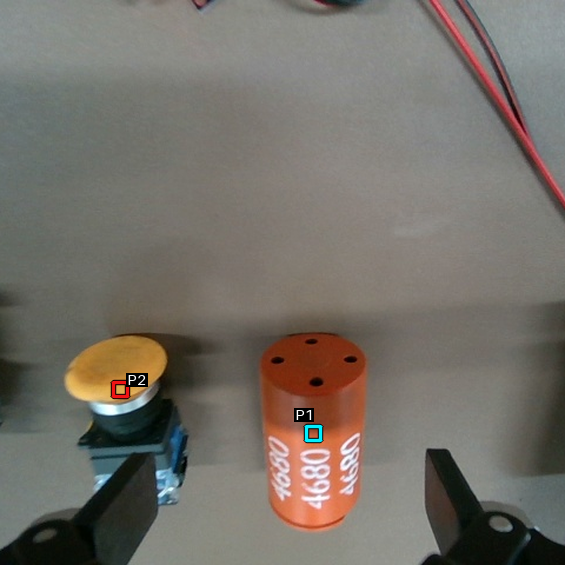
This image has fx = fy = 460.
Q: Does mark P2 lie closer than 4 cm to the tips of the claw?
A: no
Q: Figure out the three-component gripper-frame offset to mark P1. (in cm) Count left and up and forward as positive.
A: (-0.7, 0.5, 1.1)
